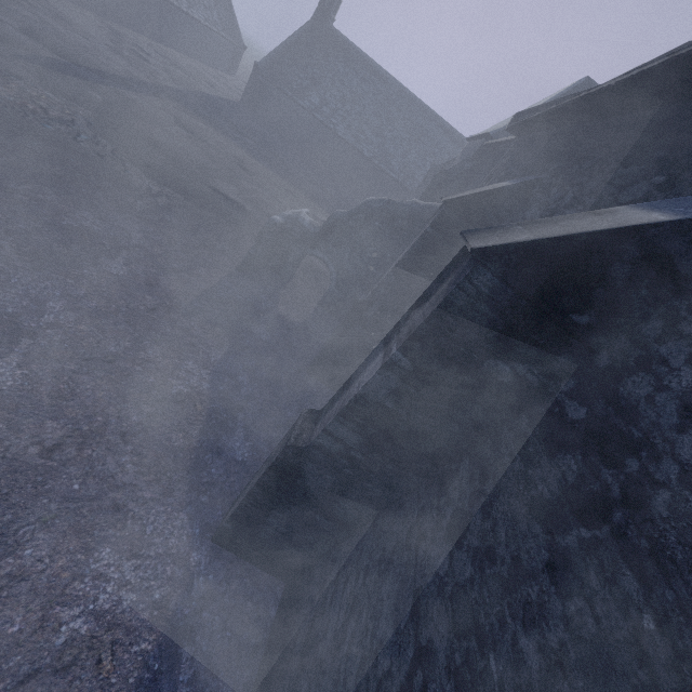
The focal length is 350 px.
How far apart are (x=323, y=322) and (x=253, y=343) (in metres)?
3.07

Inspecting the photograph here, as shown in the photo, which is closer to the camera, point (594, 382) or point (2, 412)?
point (594, 382)

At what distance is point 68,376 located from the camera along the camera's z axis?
5.09m

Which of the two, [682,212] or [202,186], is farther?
[202,186]

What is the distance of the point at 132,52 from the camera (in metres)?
21.0

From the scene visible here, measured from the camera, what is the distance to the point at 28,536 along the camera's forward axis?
144 inches

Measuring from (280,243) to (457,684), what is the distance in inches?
408

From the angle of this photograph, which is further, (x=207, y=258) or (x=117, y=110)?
(x=117, y=110)

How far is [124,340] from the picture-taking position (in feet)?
20.0

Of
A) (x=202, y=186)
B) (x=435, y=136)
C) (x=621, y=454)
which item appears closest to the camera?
(x=621, y=454)

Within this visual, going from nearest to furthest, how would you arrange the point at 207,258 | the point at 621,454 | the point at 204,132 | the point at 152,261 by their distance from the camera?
1. the point at 621,454
2. the point at 152,261
3. the point at 207,258
4. the point at 204,132

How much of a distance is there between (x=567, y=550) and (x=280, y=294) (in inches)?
373

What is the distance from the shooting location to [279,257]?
1090cm

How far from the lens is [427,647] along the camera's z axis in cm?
220

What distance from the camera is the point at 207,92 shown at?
25.1 metres

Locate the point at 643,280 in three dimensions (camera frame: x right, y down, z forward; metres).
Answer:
(1.86, -0.41, 2.16)

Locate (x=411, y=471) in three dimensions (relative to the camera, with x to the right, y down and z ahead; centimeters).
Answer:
(64, 122, 336)

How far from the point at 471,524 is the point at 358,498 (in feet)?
4.85

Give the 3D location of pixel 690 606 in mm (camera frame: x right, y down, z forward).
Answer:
(1304, 985, 1311)

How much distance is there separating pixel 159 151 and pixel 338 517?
14368 mm

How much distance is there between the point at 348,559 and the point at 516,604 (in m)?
2.20

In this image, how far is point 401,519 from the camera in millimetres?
3285

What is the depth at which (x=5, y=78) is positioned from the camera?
33.4 ft
